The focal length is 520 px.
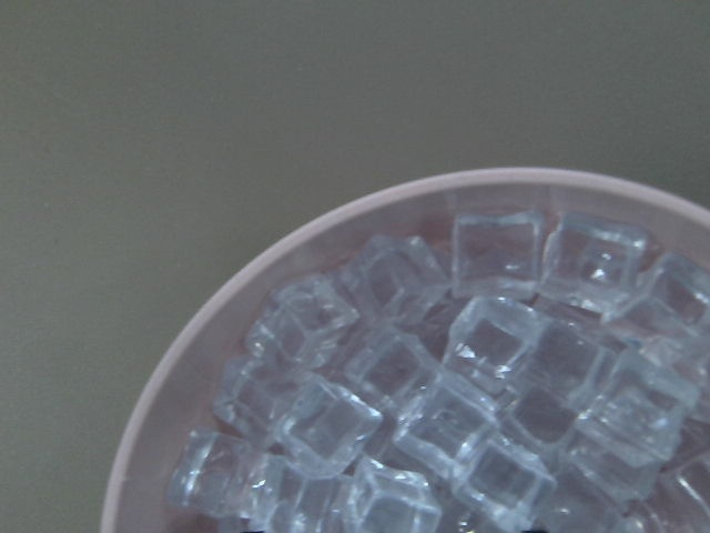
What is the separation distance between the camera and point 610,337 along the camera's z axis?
0.528 ft

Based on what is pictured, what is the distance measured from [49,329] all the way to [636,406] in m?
0.234

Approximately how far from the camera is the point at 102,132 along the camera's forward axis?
0.737ft

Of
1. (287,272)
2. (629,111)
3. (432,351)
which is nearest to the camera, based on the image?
(287,272)

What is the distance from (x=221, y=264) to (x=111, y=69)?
9.7 cm

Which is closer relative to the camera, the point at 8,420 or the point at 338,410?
the point at 338,410

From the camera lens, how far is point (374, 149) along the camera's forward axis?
0.717ft

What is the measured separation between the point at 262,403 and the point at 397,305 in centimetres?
5.2

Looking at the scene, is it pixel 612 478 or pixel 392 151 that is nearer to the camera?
pixel 612 478

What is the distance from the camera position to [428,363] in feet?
0.542

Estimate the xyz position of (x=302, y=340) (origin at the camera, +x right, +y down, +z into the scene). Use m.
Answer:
(-0.016, 0.022, 0.159)

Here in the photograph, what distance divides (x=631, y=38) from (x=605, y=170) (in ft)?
0.180

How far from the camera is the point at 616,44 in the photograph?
0.211 m

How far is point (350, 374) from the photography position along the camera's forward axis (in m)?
0.167

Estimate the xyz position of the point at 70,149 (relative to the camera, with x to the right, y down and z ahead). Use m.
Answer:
(-0.125, -0.053, 0.226)

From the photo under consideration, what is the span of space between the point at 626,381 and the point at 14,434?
0.251 meters

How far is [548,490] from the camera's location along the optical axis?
0.160 m

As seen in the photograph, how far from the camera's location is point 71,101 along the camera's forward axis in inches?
8.85

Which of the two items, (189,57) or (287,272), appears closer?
(287,272)

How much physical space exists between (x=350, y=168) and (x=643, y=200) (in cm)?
11.9

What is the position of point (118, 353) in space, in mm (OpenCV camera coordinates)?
(-105, 37, 228)

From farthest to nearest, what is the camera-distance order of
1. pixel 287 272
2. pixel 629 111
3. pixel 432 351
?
pixel 629 111 > pixel 432 351 > pixel 287 272

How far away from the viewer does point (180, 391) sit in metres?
0.138
